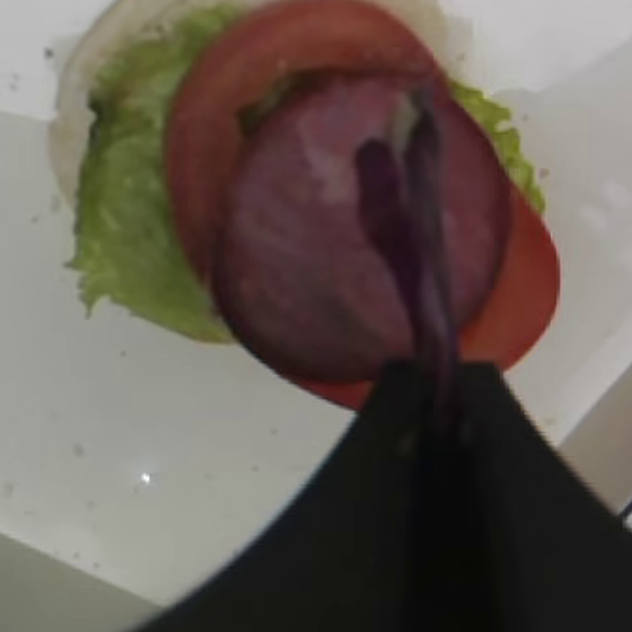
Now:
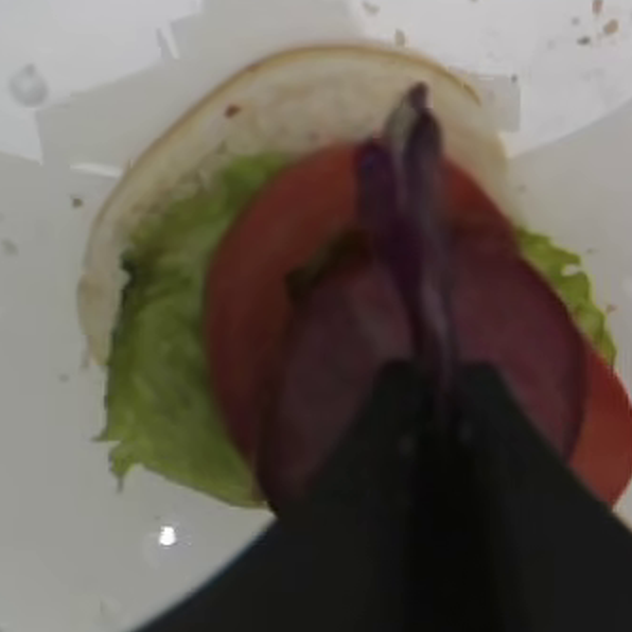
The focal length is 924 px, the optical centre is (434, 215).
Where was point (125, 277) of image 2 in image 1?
[92, 116]
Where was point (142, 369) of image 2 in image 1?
[109, 203]
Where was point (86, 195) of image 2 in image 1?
[56, 47]
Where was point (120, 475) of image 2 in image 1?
[88, 304]
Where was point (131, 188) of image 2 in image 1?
[98, 34]
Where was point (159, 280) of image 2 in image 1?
[124, 121]
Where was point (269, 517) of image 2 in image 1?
[227, 360]
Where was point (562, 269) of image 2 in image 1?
[496, 125]
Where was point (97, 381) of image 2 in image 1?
[68, 224]
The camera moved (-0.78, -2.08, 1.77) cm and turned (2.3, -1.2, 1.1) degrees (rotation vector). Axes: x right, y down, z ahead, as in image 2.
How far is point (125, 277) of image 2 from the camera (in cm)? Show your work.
Same point in image 1: (92, 116)
Lens distortion: small
Without the rotation = (92, 116) rotated by (-2.3, 1.2, -1.1) degrees = (113, 160)
Parallax in y = 160 - 277 = -117 px
Pixels from centre = 160 - 215 = -55 px
Depth = (focal length * move down - pixels from centre * move ahead) / parallax = (924 * (-2.08) - (-55) * 1.77) / (-117) = (-1921.92 - (-97.35)) / (-117) = -1824.57 / (-117) = 15.6 cm
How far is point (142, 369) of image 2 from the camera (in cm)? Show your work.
Same point in image 1: (109, 203)
Lens distortion: small
Without the rotation = (109, 203) rotated by (-2.3, 1.2, -1.1) degrees = (131, 246)
Parallax in y = 246 - 369 = -123 px
Pixels from centre = 246 - 215 = 31 px
Depth = (focal length * move down - pixels from centre * move ahead) / parallax = (924 * (-2.08) - 31 * 1.77) / (-123) = (-1921.92 - 54.87) / (-123) = -1976.79 / (-123) = 16.1 cm
